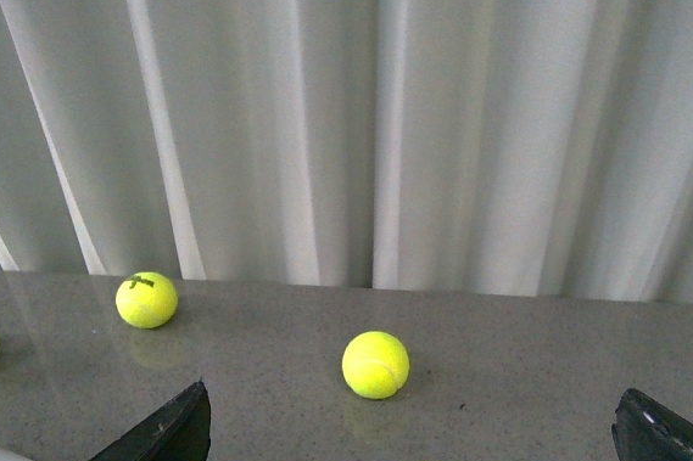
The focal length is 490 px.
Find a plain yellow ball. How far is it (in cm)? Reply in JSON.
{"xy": [146, 297], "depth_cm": 56.7}
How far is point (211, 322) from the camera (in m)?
0.61
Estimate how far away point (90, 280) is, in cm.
70.8
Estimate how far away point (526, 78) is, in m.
0.54
